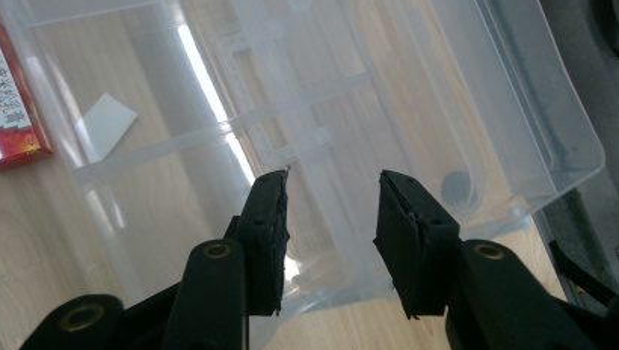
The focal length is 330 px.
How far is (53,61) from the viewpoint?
25.2 cm

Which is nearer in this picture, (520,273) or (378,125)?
(520,273)

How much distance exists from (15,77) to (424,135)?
1.169 ft

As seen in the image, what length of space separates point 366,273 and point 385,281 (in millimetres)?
23

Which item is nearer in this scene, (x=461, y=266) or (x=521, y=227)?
(x=461, y=266)

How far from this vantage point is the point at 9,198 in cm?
23.3

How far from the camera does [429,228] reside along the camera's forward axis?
7.5cm

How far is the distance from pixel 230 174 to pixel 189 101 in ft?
0.234

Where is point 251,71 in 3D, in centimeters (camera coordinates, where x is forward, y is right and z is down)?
(30.1, -5.4, -9.5)

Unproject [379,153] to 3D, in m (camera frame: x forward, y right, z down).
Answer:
(0.334, 0.071, -0.022)

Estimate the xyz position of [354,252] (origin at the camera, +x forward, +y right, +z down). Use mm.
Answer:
(312, 42, 74)

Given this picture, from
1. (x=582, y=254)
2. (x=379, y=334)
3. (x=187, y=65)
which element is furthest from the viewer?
(x=582, y=254)

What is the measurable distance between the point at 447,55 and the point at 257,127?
0.240 metres

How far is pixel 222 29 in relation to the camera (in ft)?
0.978

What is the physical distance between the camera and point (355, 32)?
0.342 m

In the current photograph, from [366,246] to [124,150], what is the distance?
229 millimetres

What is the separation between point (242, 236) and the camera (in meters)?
0.075

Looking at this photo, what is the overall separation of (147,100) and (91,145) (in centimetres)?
5.6

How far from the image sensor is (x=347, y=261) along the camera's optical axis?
309mm

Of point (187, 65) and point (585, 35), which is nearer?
point (187, 65)

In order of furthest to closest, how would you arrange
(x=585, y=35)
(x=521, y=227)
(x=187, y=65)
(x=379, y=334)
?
(x=585, y=35)
(x=521, y=227)
(x=379, y=334)
(x=187, y=65)

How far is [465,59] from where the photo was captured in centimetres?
38.5

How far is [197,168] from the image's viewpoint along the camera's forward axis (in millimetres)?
276
